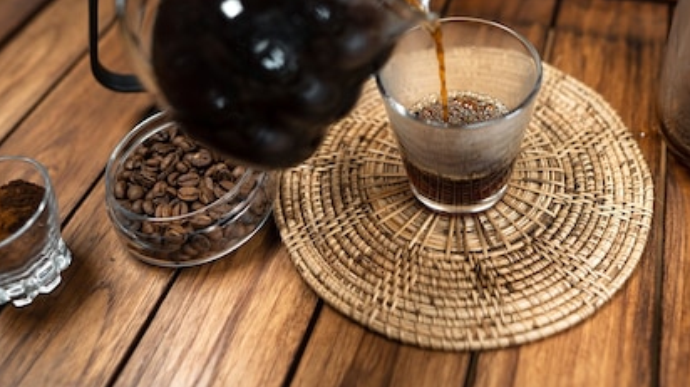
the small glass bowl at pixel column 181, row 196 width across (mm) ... 83
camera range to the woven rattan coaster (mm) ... 496
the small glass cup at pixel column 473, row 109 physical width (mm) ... 75
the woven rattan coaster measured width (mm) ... 183
